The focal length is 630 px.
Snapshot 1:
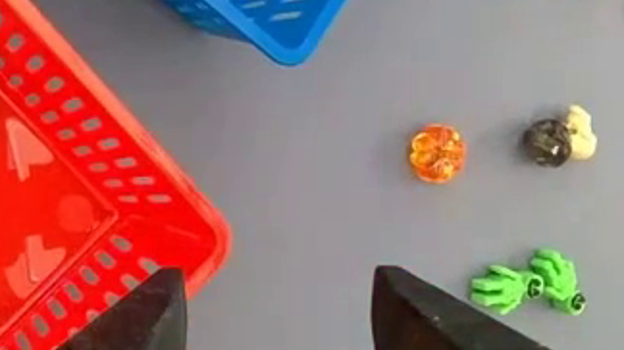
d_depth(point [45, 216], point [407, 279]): 0.090 meters.
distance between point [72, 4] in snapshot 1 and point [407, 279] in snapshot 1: 0.149 meters.
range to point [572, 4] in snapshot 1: 0.309 meters.
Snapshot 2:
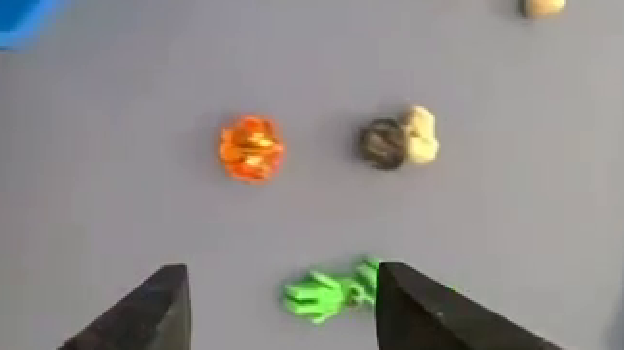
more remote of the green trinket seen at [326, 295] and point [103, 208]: The green trinket seen at [326, 295].
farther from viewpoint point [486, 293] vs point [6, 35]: Point [486, 293].
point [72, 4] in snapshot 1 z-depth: 0.194 meters.
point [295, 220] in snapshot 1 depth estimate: 0.239 meters.
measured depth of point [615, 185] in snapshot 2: 0.377 meters.
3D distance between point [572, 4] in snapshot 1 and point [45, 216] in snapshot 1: 0.252 meters.
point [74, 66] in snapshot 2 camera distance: 0.191 meters.
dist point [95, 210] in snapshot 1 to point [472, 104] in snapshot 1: 0.167 meters.
